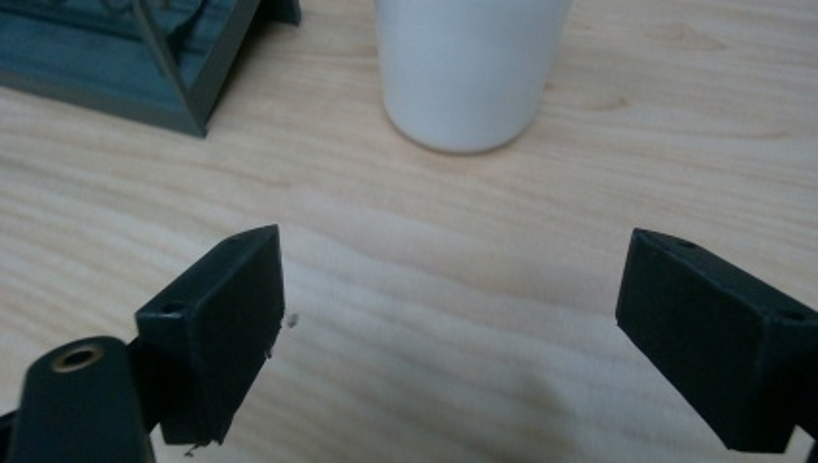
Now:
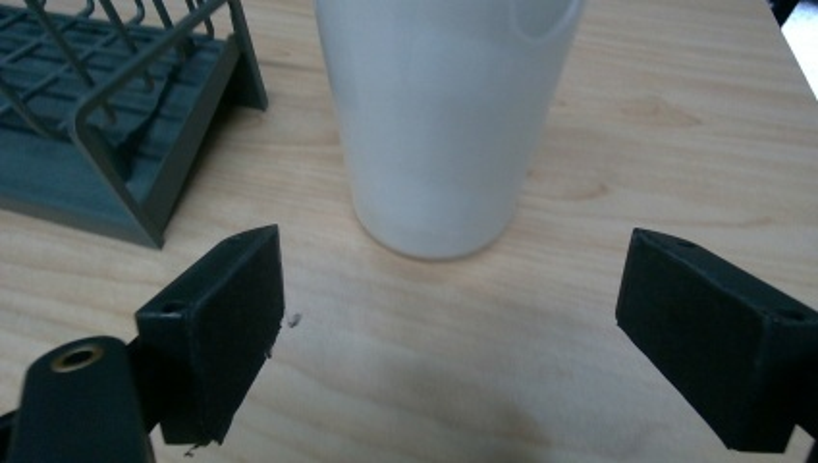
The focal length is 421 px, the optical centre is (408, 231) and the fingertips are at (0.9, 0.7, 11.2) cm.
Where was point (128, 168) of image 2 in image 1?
[176, 58]
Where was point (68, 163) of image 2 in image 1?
[120, 53]
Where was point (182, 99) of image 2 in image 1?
[223, 1]
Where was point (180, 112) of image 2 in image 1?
[222, 12]
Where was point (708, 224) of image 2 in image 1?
[723, 135]
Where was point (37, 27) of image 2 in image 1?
out of view
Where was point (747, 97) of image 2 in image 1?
[776, 25]
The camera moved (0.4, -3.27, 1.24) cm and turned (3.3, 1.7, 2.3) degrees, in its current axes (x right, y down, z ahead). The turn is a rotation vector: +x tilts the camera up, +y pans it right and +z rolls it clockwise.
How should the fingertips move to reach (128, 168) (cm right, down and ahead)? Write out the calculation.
In image 1: (176, 58)
Lens distortion: small
Without the rotation = (176, 58) rotated by (-3.3, -1.7, -2.3) degrees = (158, 93)
Parallax in y = 93 - 168 = -75 px
Pixels from centre = 93 - 231 = -138 px
Depth = (focal length × move down - pixels from centre × move ahead) / parallax = (421 × (-3.27) - (-138) × 1.24) / (-75) = (-1376.67 - (-171.12)) / (-75) = -1205.55 / (-75) = 16.1 cm
Right of the camera = (x - centre x) × depth / focal length = (128 - 408) × 16.1 / 421 = -10.7 cm
Down from the camera = (y - centre y) × depth / focal length = (168 - 231) × 16.1 / 421 = -2.4 cm
From the fingertips = (right, down, depth) - fingertips = (-10.7, -2.4, 16.1) - (0.9, 0.7, 11.2) = (-11.6, -3.1, 4.9) cm
Is that point where the fingertips would close? no
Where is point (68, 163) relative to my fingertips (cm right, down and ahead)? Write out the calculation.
In image 1: (120, 53)
Lens distortion: small
Without the rotation = (120, 53) rotated by (-3.3, -1.7, -2.3) degrees = (101, 89)
Parallax in y = 89 - 163 = -74 px
Pixels from centre = 89 - 231 = -142 px
Depth = (focal length × move down - pixels from centre × move ahead) / parallax = (421 × (-3.27) - (-142) × 1.24) / (-74) = (-1376.67 - (-176.08)) / (-74) = -1200.59 / (-74) = 16.2 cm
Right of the camera = (x - centre x) × depth / focal length = (68 - 408) × 16.2 / 421 = -13.1 cm
Down from the camera = (y - centre y) × depth / focal length = (163 - 231) × 16.2 / 421 = -2.6 cm
From the fingertips = (right, down, depth) - fingertips = (-13.1, -2.6, 16.2) - (0.9, 0.7, 11.2) = (-14.0, -3.3, 5.0) cm
Is that point where the fingertips would close? no
